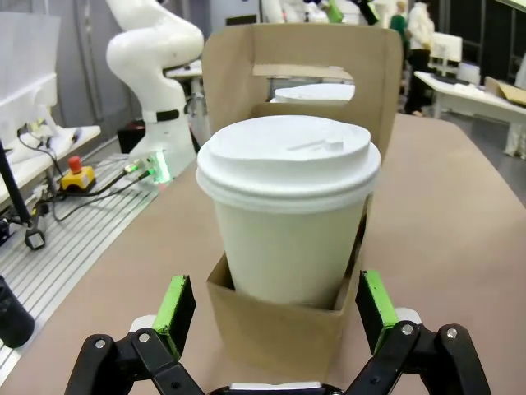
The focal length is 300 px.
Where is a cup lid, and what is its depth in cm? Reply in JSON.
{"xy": [282, 164], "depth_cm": 10.9}
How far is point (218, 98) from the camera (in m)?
0.166
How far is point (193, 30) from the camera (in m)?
0.650
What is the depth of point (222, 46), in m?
0.152
